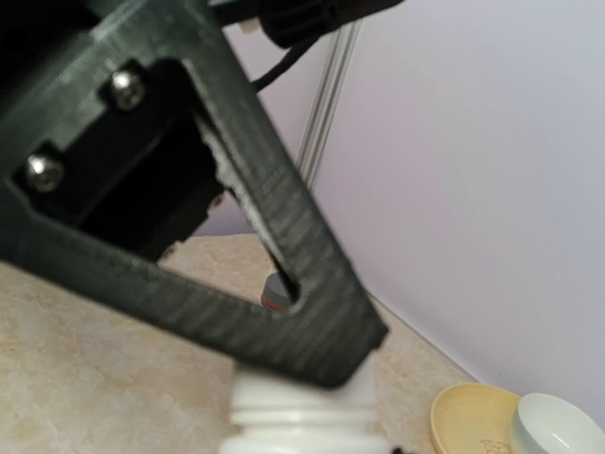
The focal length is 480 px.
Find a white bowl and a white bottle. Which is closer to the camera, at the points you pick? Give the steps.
White bowl: at (549, 426), depth ≈ 50.2 cm
White bottle: at (285, 416), depth ≈ 7.7 cm
Compare the depths: 7.7 < 50.2
Answer: white bottle
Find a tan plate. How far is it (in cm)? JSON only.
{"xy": [471, 413], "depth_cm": 54.9}
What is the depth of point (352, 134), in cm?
84.9
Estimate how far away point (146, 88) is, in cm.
8.1
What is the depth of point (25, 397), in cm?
40.2
